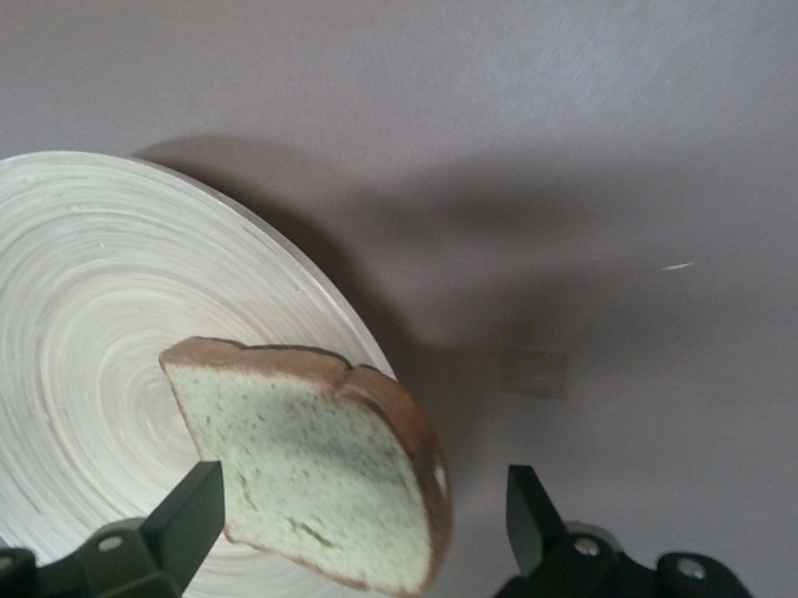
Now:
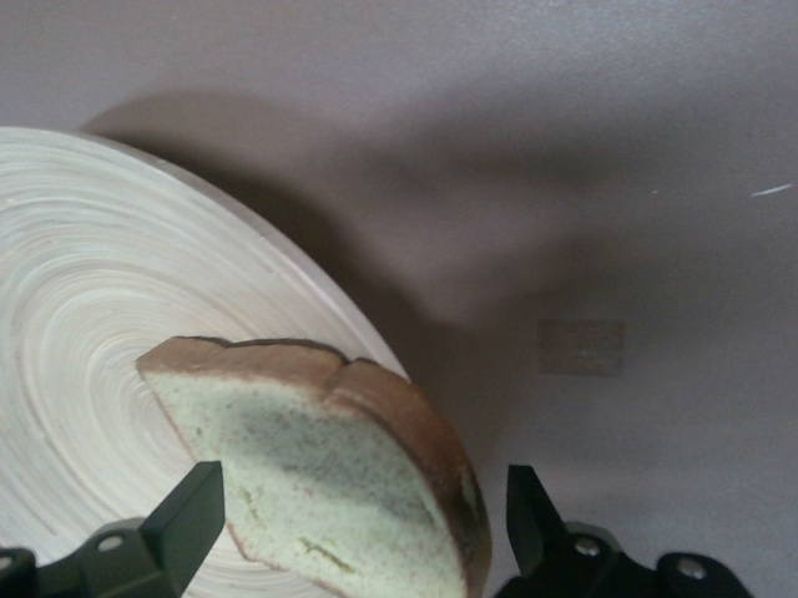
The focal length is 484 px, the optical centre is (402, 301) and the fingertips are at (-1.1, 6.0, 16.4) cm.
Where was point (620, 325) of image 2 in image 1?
[565, 357]
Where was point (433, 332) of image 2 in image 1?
[417, 351]
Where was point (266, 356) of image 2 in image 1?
[284, 357]
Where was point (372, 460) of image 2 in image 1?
[367, 444]
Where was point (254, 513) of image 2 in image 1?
[248, 496]
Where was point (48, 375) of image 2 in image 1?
[63, 362]
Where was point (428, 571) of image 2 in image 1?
[401, 540]
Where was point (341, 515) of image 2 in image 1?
[331, 493]
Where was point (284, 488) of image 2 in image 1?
[283, 471]
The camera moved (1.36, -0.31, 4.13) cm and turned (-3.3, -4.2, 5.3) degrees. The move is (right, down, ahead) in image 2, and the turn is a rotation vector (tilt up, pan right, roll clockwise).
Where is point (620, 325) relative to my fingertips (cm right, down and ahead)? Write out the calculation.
In image 1: (565, 357)
Lens distortion: small
With the camera's turn undone = (565, 357) rotated by (3.3, 4.2, -5.3) degrees = (608, 313)
Parallax in x = 608 − 620 = -12 px
Pixels from centre = 608 − 402 = 206 px
Depth = (focal length × move right − pixels from centre × move ahead) / parallax = (484 × 1.36 − 206 × 4.13) / (-12) = (658.24 − 850.78) / (-12) = -192.54 / (-12) = 16.0 cm
Right of the camera = (x − centre x) × depth / focal length = (620 − 402) × 16.0 / 484 = 7.2 cm
Down from the camera = (y − centre y) × depth / focal length = (325 − 301) × 16.0 / 484 = 0.8 cm
Offset = (right, down, depth) − fingertips = (7.2, 0.8, 16.0) − (-1.1, 6.0, 16.4) = (8.3, -5.2, -0.4) cm
Between the fingers? no
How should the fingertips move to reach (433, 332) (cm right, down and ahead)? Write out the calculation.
In image 1: (417, 351)
Lens distortion: small
With the camera's turn undone = (417, 351) rotated by (3.3, 4.2, -5.3) degrees = (456, 320)
Parallax in x = 456 − 433 = 23 px
Pixels from centre = 456 − 402 = 54 px
Depth = (focal length × move right − pixels from centre × move ahead) / parallax = (484 × 1.36 − 54 × 4.13) / 23 = (658.24 − 223.02) / 23 = 435.22 / 23 = 18.9 cm
Right of the camera = (x − centre x) × depth / focal length = (433 − 402) × 18.9 / 484 = 1.2 cm
Down from the camera = (y − centre y) × depth / focal length = (332 − 301) × 18.9 / 484 = 1.2 cm
Offset = (right, down, depth) − fingertips = (1.2, 1.2, 18.9) − (-1.1, 6.0, 16.4) = (2.3, -4.8, 2.5) cm
Between the fingers? no
